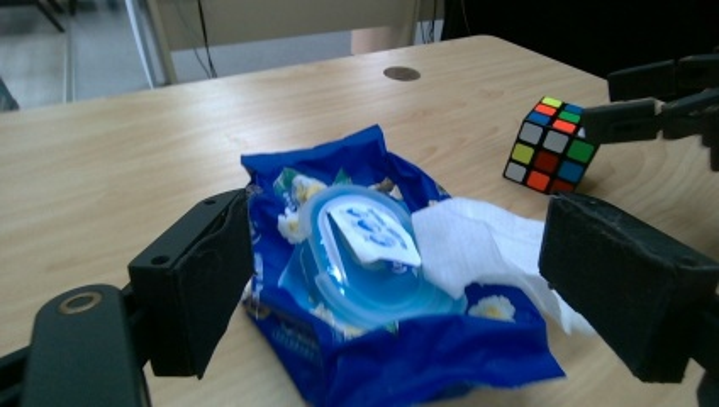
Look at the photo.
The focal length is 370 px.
If the colour cube at pixel (x=553, y=151) should be pushed away from the blue wipes pack at pixel (x=382, y=343), do the fingers go on its left or right side in the camera image?
A: left
B: right
A: left
If the image were flipped horizontally, which would be further left, the blue wipes pack at pixel (x=382, y=343) or the colour cube at pixel (x=553, y=151)?
A: the blue wipes pack
B: the colour cube
B: the colour cube
